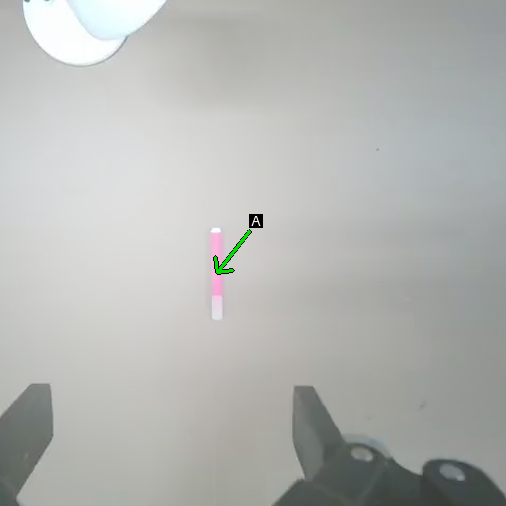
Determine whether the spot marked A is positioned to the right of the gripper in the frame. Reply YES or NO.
YES
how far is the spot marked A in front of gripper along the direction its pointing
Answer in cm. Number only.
42.9
